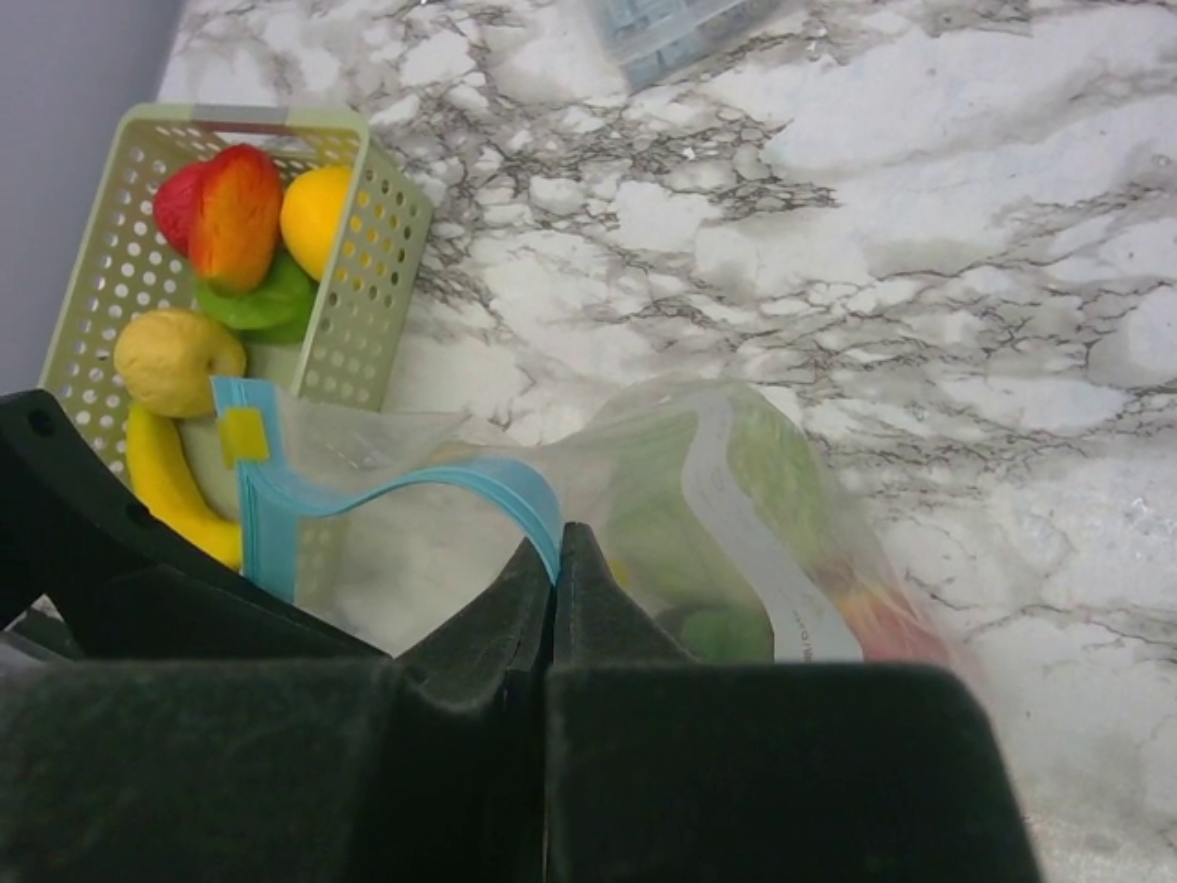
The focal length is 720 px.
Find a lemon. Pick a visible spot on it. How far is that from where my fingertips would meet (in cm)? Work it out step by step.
Where the fingertips would meet: pixel (563, 541), depth ≈ 14.9 cm
Lemon: pixel (317, 194), depth ≈ 42.2 cm
Forward = object depth − fingertip depth = 42.2 − 14.9 = 27.3 cm
Right of the fingertips ≈ -15.7 cm
Down from the fingertips ≈ -16.8 cm
Distance = √(forward² + right² + down²) = √(27.3² + (-15.7)² + (-16.8)²) = 35.7 cm
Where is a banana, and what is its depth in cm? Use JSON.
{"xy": [166, 488], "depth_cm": 47.1}
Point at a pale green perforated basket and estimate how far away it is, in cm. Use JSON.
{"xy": [129, 275], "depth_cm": 48.7}
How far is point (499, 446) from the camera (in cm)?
42.5
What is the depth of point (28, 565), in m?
0.18
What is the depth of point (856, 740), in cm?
3.2
